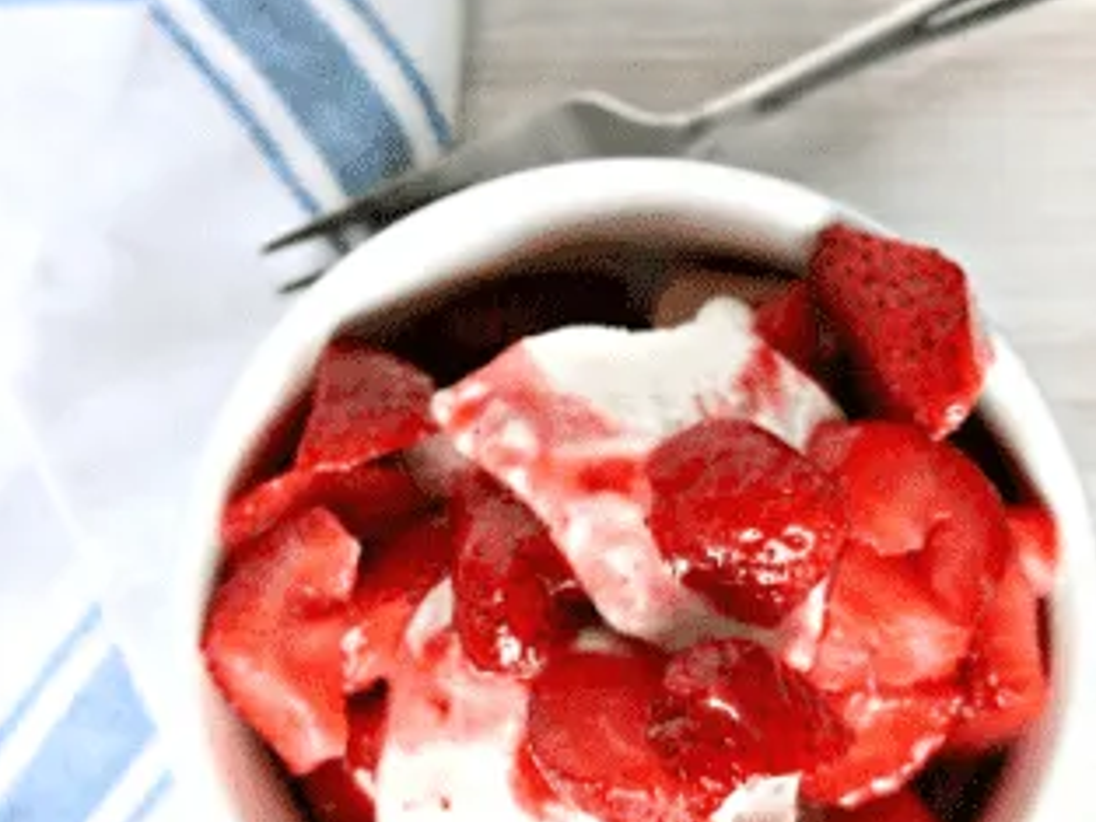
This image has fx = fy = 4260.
Give the depth of the strawberry dessert seen at column 646, row 624 relative to the camera. Answer in centimetres. Reply in plain English.
Answer:
I'd estimate 53.9 centimeters.
